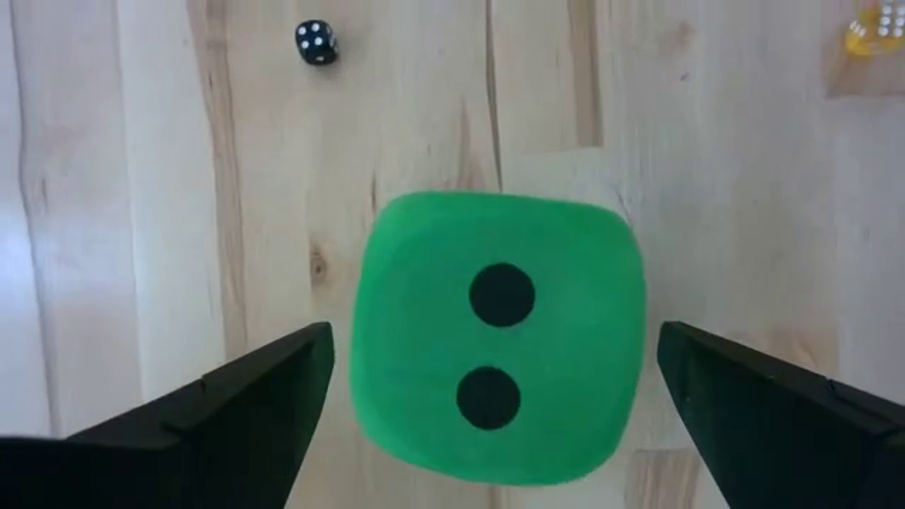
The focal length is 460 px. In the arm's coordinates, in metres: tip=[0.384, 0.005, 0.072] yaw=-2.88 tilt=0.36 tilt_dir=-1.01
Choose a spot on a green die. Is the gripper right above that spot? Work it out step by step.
Green die: pixel (498, 327)
Where the gripper would land: (499, 332)
Error right in the image ≈ 0.000 m
Error up in the image ≈ 0.001 m
Image right, in the arm's axes = (cos(yaw), sin(yaw)) = (cos(-2.88), sin(-2.88)) = (-0.966, -0.259)
Image up, in the arm's axes = (-sin(yaw), cos(yaw)) = (0.259, -0.966)
Move = error right × image right + error up × image up = 0.000 × (-0.966, -0.259) + 0.001 × (0.259, -0.966) = (0.000, -0.001) m
Target = tip + move = (0.384, 0.005) + (0.000, -0.001) = (0.384, 0.004) m
Distance to move = √(0.000² + (-0.001)²) = 0.001 m
Lined up (within 0.02 m)? 0.001 < 0.02, so yes
